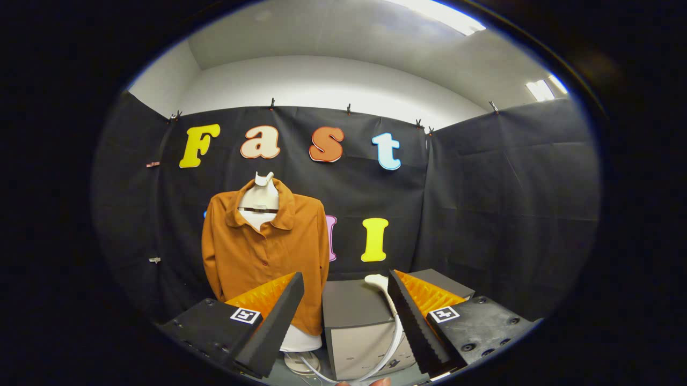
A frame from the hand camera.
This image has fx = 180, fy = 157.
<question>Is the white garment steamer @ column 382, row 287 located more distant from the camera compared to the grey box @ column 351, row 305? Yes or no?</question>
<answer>yes</answer>
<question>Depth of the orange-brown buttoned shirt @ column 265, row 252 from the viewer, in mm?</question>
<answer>It's roughly 475 millimeters from the lens.</answer>
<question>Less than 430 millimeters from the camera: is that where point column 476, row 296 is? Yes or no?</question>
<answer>no</answer>
